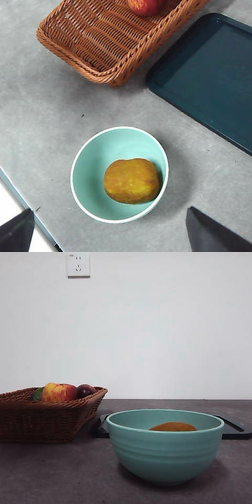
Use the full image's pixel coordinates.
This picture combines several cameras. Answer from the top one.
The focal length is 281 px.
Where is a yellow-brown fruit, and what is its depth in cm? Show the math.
Pixel: (131, 180)
Edge pixels: (132, 159), (132, 204)
Size in the image = 204 - 159 = 45 px
Actual size ~ 5.5 cm
Depth = focal length * actual size / size in the image = 281 * 5.5 / 45 = 34.3 cm
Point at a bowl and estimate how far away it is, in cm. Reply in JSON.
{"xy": [91, 169], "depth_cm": 37.5}
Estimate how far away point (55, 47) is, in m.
0.44
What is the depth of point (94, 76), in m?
0.39
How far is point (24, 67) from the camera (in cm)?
53.4
